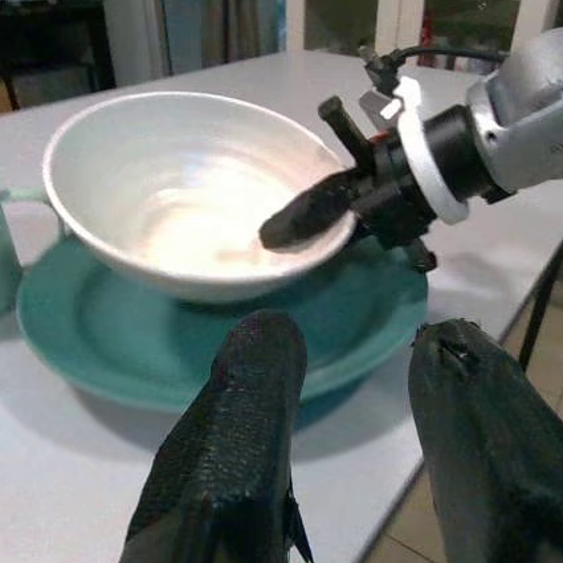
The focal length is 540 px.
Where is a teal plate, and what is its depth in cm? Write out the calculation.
Location: (138, 347)
Edges: (19, 323), (417, 326)
Apparent size = √((417 - 19)² + (326 - 323)²) = 398 px
Physical size ≈ 20.6 cm
Distance = focal length × physical size / apparent size = 540 × 20.6 / 398 = 27.9 cm
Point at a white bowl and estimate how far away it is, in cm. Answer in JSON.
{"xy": [135, 164], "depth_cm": 31.5}
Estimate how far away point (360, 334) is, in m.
0.306
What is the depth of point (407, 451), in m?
0.250
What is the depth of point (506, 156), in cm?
24.9
